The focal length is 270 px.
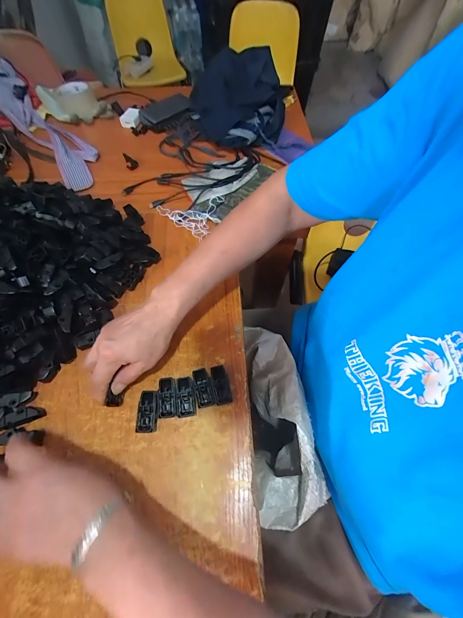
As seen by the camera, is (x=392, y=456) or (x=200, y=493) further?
(x=200, y=493)

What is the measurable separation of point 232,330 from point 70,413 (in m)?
0.242

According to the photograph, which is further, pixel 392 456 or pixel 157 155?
pixel 157 155

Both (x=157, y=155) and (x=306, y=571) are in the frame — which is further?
(x=157, y=155)

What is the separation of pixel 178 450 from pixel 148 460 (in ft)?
0.122

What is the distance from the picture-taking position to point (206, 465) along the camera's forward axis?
328 millimetres

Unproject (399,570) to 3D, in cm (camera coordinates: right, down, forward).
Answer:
(12.3, 19.1, 19.7)

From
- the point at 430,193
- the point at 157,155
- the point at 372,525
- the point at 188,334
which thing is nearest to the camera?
the point at 430,193

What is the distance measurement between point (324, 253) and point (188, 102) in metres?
0.554

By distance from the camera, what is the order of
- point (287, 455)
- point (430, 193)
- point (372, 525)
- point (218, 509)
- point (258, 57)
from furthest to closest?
point (258, 57), point (287, 455), point (218, 509), point (372, 525), point (430, 193)

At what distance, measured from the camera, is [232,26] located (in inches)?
52.49

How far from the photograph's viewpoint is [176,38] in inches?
80.30

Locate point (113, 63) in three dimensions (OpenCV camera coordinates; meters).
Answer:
(-0.726, -1.501, 1.656)

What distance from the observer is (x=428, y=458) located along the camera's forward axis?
20.0 centimetres

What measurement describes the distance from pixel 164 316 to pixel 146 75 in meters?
2.017

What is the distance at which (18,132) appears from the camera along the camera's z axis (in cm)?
62.0

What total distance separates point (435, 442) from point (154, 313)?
28.8 centimetres

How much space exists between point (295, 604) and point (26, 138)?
97.3cm

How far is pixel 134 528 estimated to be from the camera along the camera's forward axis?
0.240 meters

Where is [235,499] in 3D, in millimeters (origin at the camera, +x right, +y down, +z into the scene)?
(5, 219, 311)

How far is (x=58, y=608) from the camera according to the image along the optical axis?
10.61 inches

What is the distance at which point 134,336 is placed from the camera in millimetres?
312

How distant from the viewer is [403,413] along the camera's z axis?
9.09 inches
